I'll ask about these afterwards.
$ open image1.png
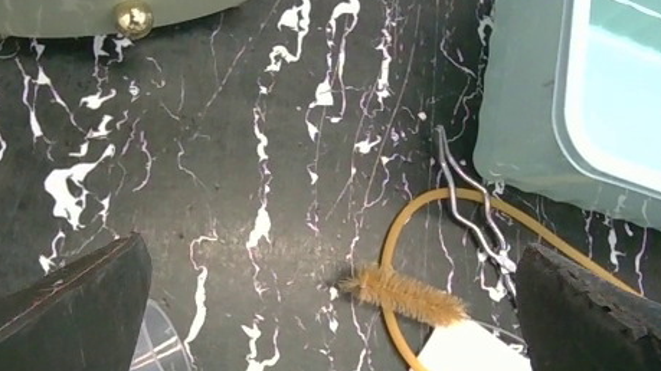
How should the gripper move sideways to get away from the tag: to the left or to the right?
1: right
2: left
2
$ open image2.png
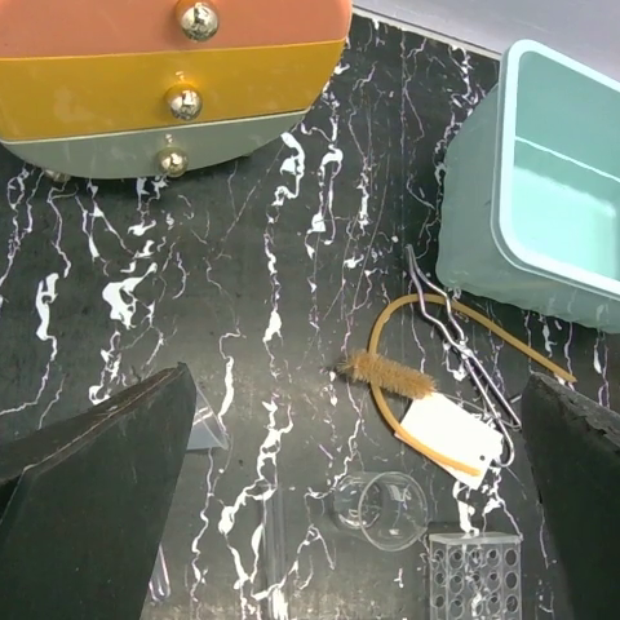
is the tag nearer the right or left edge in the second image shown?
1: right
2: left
1
